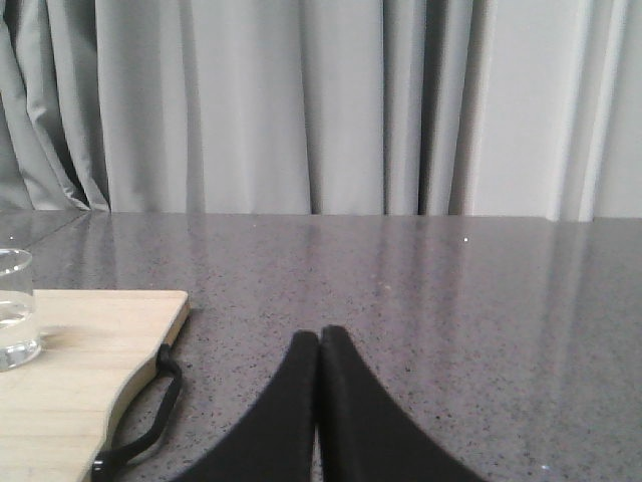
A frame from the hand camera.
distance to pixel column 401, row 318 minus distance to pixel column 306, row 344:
11.8 inches.
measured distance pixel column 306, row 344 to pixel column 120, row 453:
7.1 inches.
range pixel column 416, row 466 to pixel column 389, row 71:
26.2 inches.
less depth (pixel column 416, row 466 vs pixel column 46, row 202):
Pixel column 416, row 466.
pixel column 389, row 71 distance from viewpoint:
26.7 inches.
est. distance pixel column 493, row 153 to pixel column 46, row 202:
25.7 inches.
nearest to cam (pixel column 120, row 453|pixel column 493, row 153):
Pixel column 120, row 453.
